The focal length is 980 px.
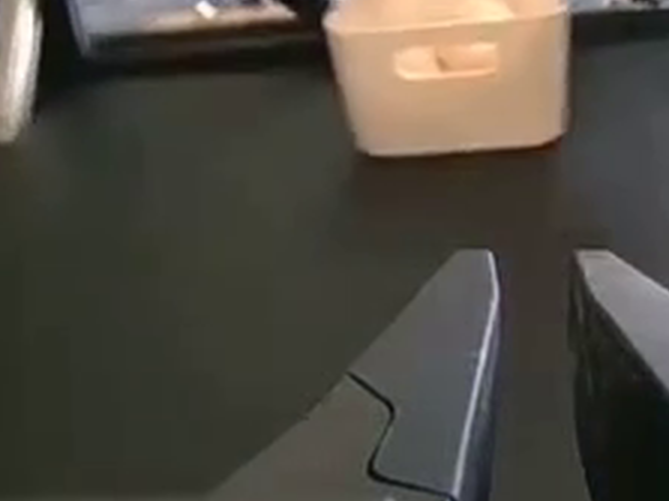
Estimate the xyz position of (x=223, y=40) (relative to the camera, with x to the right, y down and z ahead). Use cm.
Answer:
(-8.4, -16.4, 75.8)

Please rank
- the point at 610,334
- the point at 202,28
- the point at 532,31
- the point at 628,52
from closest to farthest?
1. the point at 610,334
2. the point at 532,31
3. the point at 628,52
4. the point at 202,28

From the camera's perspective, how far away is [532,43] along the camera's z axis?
1.635 ft

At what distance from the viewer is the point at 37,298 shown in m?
0.479

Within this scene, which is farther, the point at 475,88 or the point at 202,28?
the point at 202,28

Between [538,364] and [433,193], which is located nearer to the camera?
[538,364]

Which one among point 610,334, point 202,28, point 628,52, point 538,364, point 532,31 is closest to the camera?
point 610,334

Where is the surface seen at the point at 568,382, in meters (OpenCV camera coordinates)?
(0.085, 0.047, 0.352)

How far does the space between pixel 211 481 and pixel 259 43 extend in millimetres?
467

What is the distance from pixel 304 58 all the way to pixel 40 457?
0.427m

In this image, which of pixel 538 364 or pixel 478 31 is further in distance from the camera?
pixel 478 31

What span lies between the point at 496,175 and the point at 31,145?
1.064 ft

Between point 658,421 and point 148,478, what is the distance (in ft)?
0.981

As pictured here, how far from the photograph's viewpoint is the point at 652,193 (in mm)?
457

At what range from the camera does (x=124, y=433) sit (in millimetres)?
378

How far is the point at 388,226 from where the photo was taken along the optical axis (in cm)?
47.9

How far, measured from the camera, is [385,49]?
1.689 ft

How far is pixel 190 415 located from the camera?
1.244ft

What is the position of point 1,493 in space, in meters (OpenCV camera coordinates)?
(-0.112, 0.082, 0.360)

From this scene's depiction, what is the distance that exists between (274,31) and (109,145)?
18.3 centimetres

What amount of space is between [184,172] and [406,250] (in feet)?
0.583

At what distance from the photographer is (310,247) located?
0.475 m

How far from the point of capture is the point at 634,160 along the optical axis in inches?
19.34
